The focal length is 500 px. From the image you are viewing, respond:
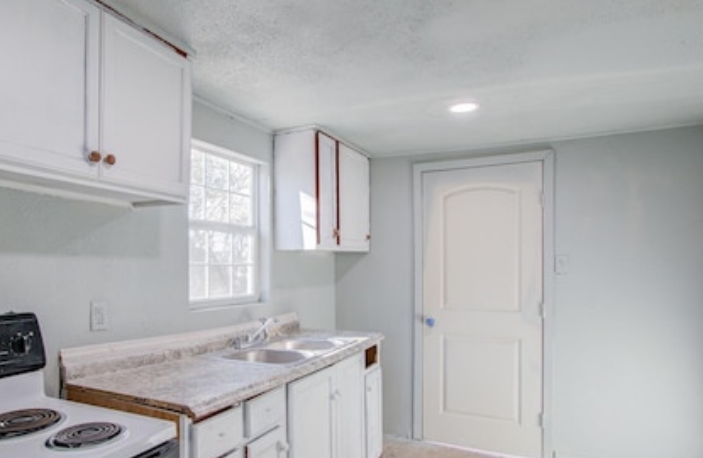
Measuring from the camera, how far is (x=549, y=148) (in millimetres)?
3602

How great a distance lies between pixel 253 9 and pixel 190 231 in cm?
121

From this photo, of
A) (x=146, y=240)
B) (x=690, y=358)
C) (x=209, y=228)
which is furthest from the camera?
(x=690, y=358)

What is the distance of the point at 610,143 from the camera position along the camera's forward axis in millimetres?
3467

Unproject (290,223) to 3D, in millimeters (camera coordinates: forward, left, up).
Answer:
(3014, 381, 31)

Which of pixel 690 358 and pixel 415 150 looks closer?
pixel 690 358

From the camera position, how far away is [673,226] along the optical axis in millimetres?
3299

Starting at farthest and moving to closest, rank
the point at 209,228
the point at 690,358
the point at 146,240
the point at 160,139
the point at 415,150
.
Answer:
the point at 415,150
the point at 690,358
the point at 209,228
the point at 146,240
the point at 160,139

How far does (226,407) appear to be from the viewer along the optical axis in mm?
1627

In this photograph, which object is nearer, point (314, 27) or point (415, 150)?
point (314, 27)

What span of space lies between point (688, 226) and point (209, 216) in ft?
9.34

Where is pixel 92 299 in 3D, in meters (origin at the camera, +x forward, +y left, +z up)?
(1.83, 1.02, -0.27)

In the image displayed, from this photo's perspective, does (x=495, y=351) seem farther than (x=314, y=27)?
Yes

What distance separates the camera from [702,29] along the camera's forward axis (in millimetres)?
2056

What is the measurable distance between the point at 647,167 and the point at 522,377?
1.55 m

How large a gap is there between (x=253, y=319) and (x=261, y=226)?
22.6 inches

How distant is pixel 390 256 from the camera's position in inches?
153

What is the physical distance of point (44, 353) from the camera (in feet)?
5.02

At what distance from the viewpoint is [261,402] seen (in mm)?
1846

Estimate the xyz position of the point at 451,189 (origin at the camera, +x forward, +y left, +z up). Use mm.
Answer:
(3796, -709, 278)

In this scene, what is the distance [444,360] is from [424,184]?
1.32 m

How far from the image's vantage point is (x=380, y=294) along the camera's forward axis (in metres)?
3.89

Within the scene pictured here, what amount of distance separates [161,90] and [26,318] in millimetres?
917
